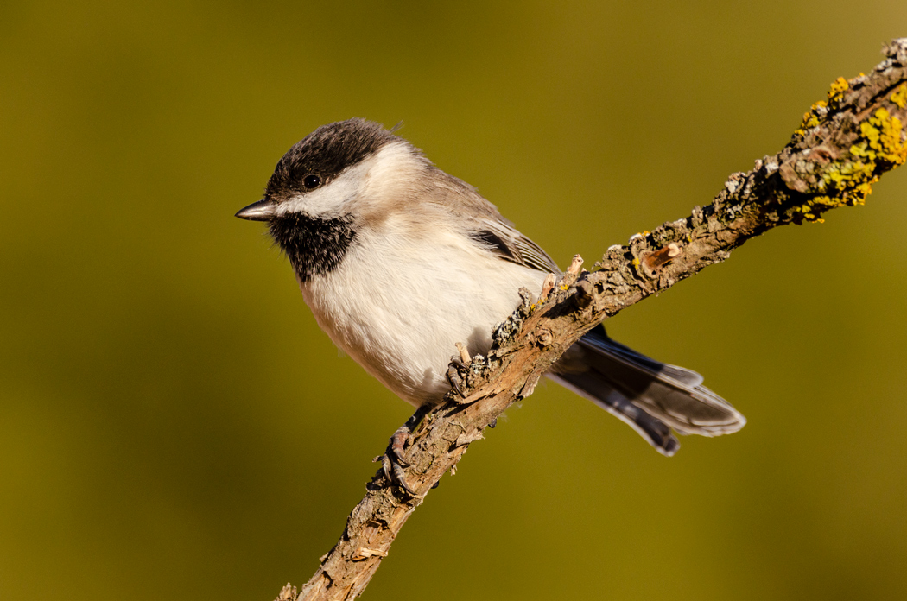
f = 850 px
For this image, determine the depth of the chickadee. Answer in centimeters. -> 16
